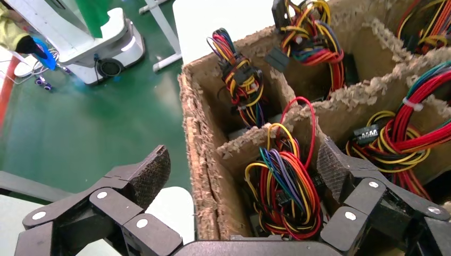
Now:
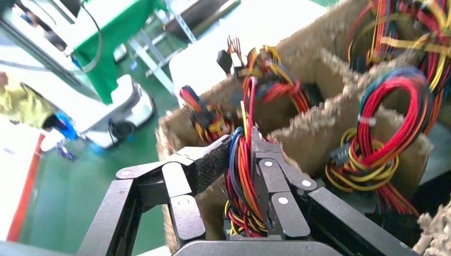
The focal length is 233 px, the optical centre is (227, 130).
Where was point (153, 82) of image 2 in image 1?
[147, 20]
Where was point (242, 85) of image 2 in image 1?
[283, 42]
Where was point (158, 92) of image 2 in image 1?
[151, 33]
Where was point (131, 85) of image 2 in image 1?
[122, 20]
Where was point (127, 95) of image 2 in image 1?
[117, 30]
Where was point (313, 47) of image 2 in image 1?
[365, 13]
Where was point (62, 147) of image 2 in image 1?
[39, 76]
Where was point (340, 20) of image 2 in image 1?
out of view
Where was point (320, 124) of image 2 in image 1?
[360, 100]
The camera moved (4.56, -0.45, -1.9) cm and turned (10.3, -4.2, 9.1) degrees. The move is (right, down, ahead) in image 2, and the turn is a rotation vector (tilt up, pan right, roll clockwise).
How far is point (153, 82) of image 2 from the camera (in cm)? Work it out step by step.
Same point in image 1: (147, 20)
Lens distortion: small
Corrected for the turn = (147, 20) rotated by (-10.3, 4.2, -9.1) degrees = (158, 81)
Shift in x = 158 - 153 = 5 px, too small to triangulate
Estimated depth ≈ 229.1 cm
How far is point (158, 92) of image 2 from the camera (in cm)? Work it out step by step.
Same point in image 1: (151, 33)
Lens distortion: small
Corrected for the turn = (151, 33) rotated by (-10.3, 4.2, -9.1) degrees = (163, 91)
Shift in x = 163 - 158 = 5 px, too small to triangulate
Estimated depth ≈ 213.4 cm
